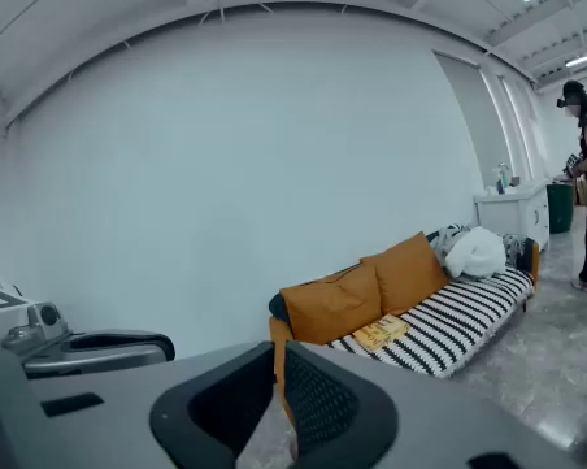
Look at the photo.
Input: quick check: the book or the point at (242, 202) closer to cam? (Use 'N/A' if it's out of view.)
Output: The book is closer to the camera.
Input: How far does the camera sit from the point at (396, 183) (centimetres)?
Output: Looks like 121.9 cm.
Input: Does the point at (405, 209) sit beyond the 70 cm mark from the camera? Return a boolean.
Output: true
